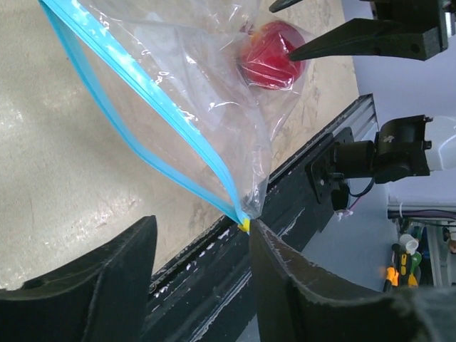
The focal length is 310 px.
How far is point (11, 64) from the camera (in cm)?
19.5
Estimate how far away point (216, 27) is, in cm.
33.9
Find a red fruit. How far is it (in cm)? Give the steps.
Location: (269, 70)
Edges: (272, 22), (272, 89)
Size in pixels = 89 − 22 = 67 px
Actual size ≈ 6.9 cm
Depth = focal length × actual size / size in pixels = 310 × 6.9 / 67 = 31.9 cm
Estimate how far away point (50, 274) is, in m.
0.080
